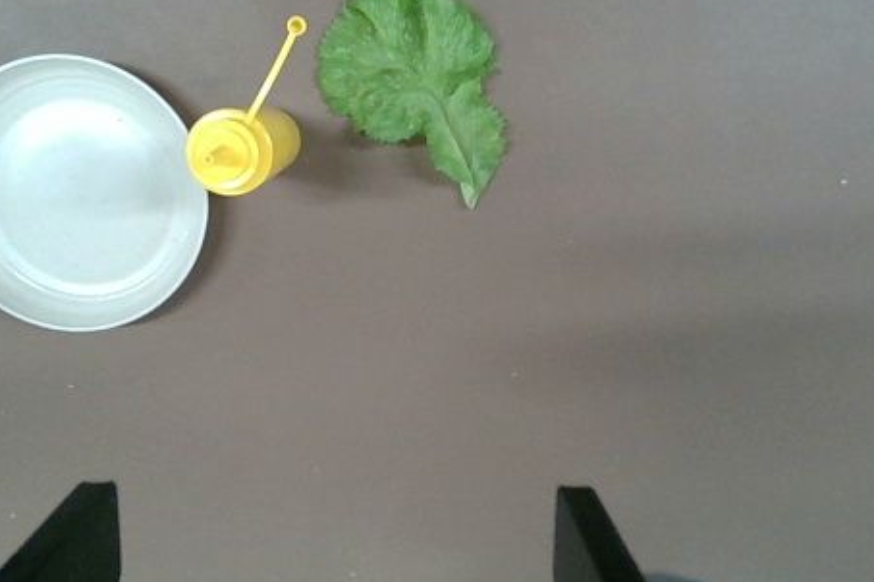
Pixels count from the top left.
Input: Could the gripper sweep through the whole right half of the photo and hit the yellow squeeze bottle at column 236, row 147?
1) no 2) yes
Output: 1
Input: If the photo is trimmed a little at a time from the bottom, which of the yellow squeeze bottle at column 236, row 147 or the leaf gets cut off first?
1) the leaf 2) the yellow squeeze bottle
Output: 2
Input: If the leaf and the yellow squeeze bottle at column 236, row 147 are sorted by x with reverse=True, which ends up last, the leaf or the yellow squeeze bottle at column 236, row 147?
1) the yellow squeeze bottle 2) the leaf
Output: 1
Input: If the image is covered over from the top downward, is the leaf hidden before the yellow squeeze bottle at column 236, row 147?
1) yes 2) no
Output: 1
